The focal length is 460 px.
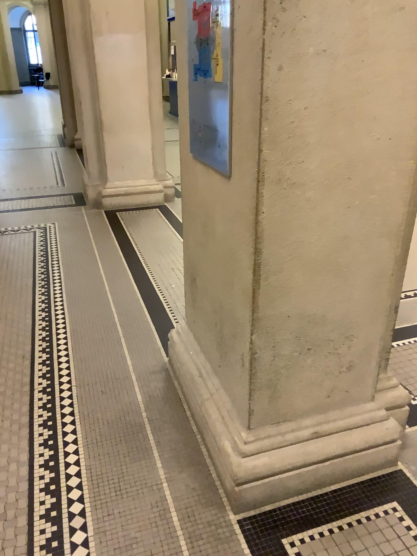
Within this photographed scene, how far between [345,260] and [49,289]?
8.10 feet

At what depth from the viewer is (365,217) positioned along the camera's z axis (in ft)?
4.87

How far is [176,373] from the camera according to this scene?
7.95 feet

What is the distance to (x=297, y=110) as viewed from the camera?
1.26 m

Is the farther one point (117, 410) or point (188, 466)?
point (117, 410)

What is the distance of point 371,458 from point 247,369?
2.22ft

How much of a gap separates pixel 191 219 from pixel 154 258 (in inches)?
71.2

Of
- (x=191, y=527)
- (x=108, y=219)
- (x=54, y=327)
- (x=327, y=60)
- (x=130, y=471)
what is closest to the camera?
(x=327, y=60)

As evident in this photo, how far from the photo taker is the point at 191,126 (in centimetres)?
188

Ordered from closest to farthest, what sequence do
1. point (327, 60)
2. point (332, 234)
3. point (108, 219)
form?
point (327, 60)
point (332, 234)
point (108, 219)

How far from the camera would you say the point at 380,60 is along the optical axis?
1276mm

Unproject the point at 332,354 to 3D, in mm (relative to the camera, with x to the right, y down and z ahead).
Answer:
(454, 299, 1684)

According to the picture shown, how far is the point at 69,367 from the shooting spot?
2520mm

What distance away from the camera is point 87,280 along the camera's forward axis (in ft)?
11.5

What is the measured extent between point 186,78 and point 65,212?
3469 millimetres

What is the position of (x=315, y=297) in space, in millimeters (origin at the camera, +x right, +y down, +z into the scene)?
(360, 86, 1552)

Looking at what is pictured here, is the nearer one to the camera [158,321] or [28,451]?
[28,451]

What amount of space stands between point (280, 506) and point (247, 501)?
0.12 metres

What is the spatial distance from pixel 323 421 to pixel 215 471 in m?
0.49

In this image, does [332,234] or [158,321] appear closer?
[332,234]

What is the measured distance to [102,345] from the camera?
8.93 feet

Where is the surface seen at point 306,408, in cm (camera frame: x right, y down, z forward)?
(37, 52, 175)

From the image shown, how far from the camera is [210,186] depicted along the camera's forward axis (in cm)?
171
